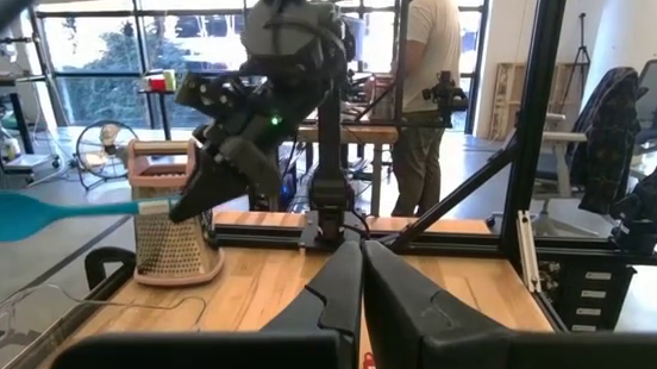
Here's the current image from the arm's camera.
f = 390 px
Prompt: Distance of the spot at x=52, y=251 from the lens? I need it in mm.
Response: Around 2482 millimetres

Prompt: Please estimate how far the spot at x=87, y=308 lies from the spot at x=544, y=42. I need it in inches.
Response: Around 33.9 inches

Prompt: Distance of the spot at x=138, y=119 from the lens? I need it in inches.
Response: Around 182.8 inches

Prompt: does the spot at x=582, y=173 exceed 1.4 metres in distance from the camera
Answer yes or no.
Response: Yes

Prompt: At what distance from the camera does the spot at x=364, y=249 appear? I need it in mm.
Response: Around 97 millimetres

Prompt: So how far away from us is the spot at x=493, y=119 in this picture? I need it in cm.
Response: Around 464.0 centimetres

